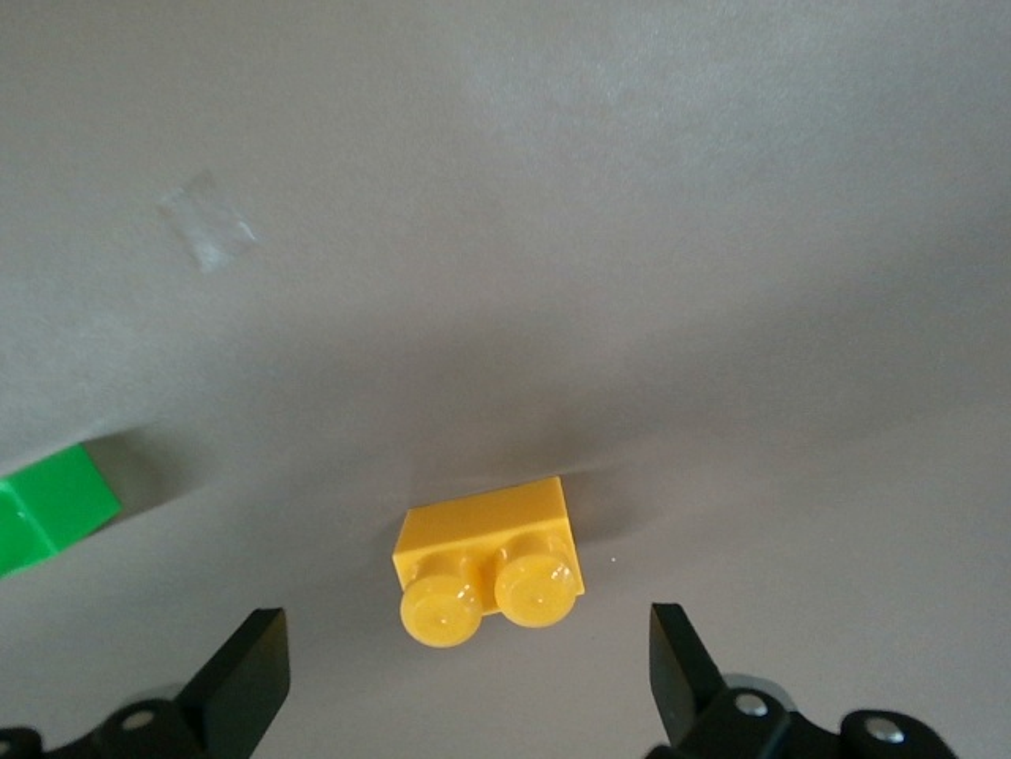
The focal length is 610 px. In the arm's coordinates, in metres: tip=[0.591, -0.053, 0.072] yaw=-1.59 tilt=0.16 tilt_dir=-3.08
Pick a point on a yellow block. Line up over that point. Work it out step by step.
Yellow block: pixel (493, 552)
Where the gripper would land: (479, 527)
Offset right in the image ≈ 0.005 m
Offset up in the image ≈ -0.007 m
Image right, in the arm's axes = (cos(yaw), sin(yaw)) = (cos(-1.59), sin(-1.59)) = (-0.019, -1.000)
Image up, in the arm's axes = (-sin(yaw), cos(yaw)) = (1.000, -0.019)
Move = offset right × image right + offset up × image up = 0.005 × (-0.019, -1.000) + (-0.007) × (1.000, -0.019) = (-0.007, -0.005) m
Goal = tip + move = (0.591, -0.053) + (-0.007, -0.005) = (0.584, -0.058) m
Length of the move = √((-0.007)² + (-0.005)²) = 0.009 m
Lined up before moving (within 0.02 m)? 0.009 < 0.02, so yes
